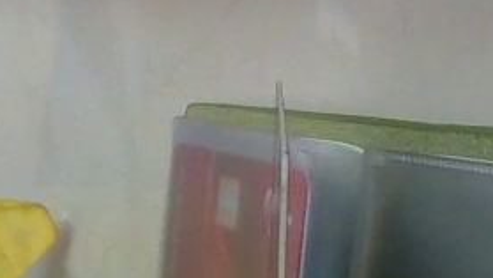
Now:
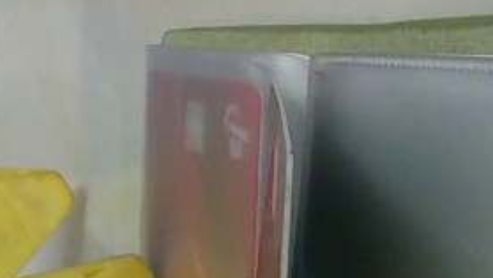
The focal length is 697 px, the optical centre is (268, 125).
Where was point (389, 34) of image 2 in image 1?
[442, 143]
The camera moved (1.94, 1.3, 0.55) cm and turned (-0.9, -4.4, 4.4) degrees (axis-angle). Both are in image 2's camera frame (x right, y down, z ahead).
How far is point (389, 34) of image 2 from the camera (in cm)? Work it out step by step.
In image 1: (442, 143)
Lens distortion: small
With the camera's turn undone = (442, 143) rotated by (0.9, 4.4, -4.4) degrees = (500, 117)
Shift in x = 500 - 389 = 111 px
Pixels from centre = 500 - 268 = 232 px
Depth = (focal length * move right - pixels from centre * move ahead) / shift = (697 * 1.94 - 232 * 0.55) / 111 = (1352.18 - 127.6) / 111 = 1224.58 / 111 = 11.0 cm
